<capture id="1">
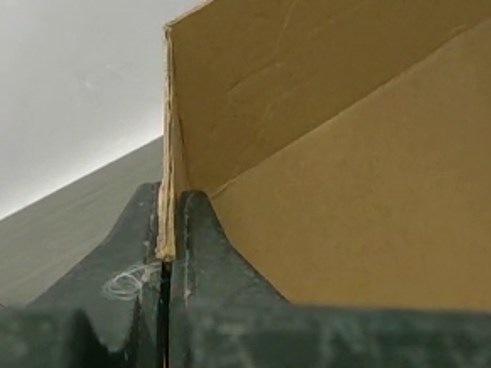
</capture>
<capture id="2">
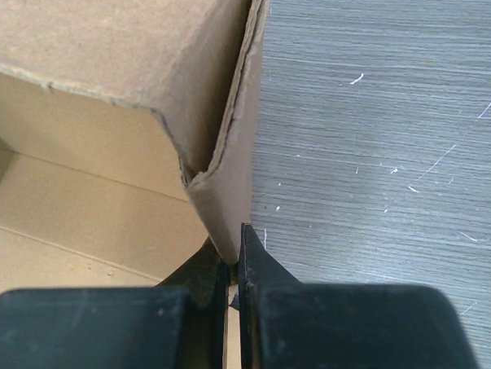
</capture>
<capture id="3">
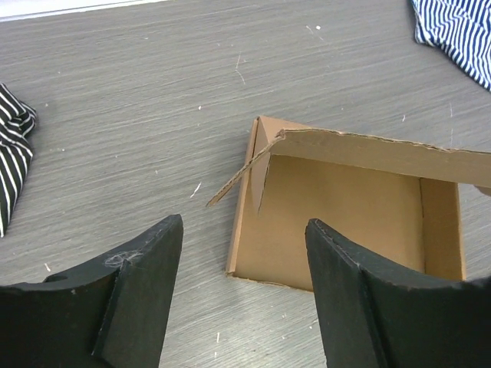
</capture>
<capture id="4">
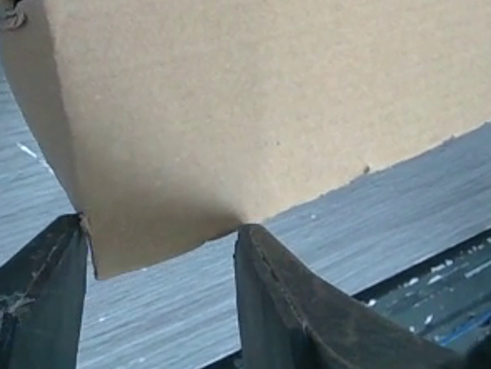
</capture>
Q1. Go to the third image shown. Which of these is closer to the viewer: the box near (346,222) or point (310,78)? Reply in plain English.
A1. The box near (346,222), it seems.

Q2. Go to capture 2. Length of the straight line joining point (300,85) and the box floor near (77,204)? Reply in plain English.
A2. About 19.3 cm, straight-line.

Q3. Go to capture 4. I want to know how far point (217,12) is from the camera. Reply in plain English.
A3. Close to 13.4 cm.

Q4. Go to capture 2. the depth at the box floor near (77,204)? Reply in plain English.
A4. Depth: 24.3 cm.

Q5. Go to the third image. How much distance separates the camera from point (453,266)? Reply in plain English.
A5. Somewhere near 34.6 cm.

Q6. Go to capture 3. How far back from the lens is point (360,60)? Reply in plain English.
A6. Looks like 49.6 cm.

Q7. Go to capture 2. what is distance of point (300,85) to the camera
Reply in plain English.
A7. Maybe 24.1 cm.

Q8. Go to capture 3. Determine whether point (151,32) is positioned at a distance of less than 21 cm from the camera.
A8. No.

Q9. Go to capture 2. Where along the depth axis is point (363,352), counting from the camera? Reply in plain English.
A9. That's 3.0 cm.

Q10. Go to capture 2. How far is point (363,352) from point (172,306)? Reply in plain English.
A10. Approximately 2.2 cm.

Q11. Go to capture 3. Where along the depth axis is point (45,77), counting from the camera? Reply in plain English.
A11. I'd estimate 40.7 cm.

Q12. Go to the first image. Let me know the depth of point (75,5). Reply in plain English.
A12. The camera is 61.3 cm from point (75,5).

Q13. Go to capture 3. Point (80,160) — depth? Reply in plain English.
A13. Close to 37.6 cm.

